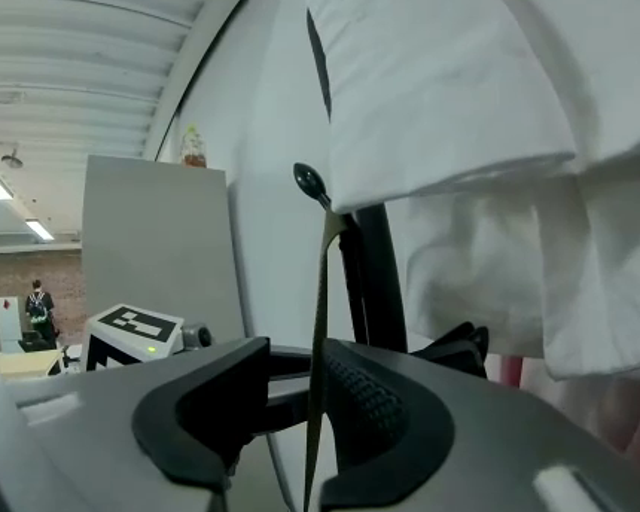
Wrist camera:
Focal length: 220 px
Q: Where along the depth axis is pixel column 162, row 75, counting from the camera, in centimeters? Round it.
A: 101
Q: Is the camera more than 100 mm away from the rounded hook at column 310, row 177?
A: Yep.
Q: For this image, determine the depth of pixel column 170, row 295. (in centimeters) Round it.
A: 49
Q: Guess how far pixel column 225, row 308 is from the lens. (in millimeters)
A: 599
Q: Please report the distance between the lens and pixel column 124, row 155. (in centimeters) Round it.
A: 170
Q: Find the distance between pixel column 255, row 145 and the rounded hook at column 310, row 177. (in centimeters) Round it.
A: 53
